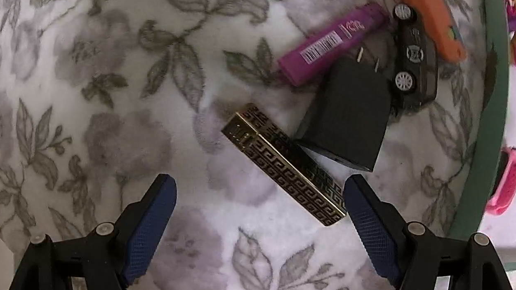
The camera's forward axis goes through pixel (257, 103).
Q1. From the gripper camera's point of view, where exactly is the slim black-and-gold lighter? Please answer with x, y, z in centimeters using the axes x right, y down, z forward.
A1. (-0.3, 1.0, 12.4)

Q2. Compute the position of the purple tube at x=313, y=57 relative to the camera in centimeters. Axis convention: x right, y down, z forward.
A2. (3.1, -3.0, 13.9)

